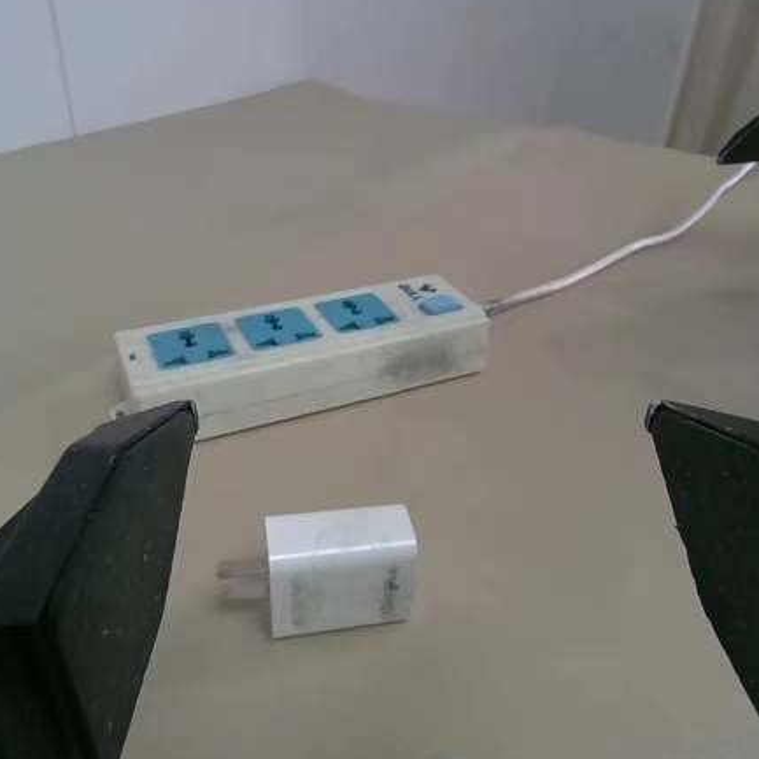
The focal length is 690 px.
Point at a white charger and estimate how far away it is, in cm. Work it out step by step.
Position in the image: (340, 568)
Edges: (314, 512), (324, 629)
Size in pixels = √((324 - 314)² + (629 - 512)²) = 117 px
Real size ≈ 3.5 cm
Depth = focal length × real size / size in pixels = 690 × 3.5 / 117 = 20.6 cm
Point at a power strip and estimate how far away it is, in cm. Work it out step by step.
Position in the image: (255, 367)
Edges: (124, 391), (488, 325)
Size in pixels = √((488 - 124)² + (391 - 325)²) = 370 px
Real size ≈ 16.6 cm
Depth = focal length × real size / size in pixels = 690 × 16.6 / 370 = 31.0 cm
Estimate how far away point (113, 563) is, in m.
0.071
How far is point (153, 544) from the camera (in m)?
0.084
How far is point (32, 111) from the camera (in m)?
0.670
